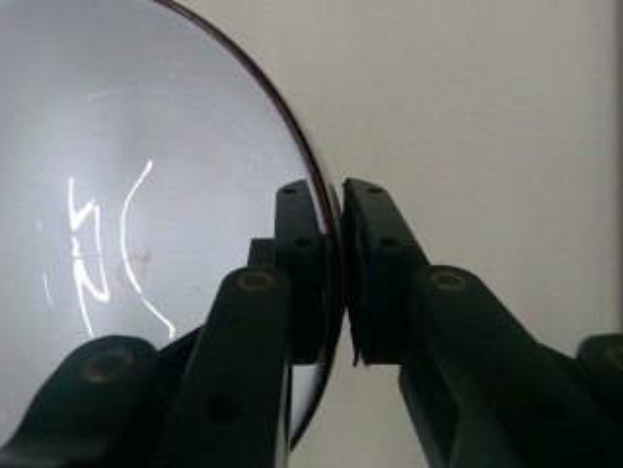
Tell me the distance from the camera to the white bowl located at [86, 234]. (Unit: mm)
164 mm

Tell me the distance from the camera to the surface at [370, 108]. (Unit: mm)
246 mm

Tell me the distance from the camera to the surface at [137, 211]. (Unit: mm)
160 mm

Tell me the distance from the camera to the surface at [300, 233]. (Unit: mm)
90 mm

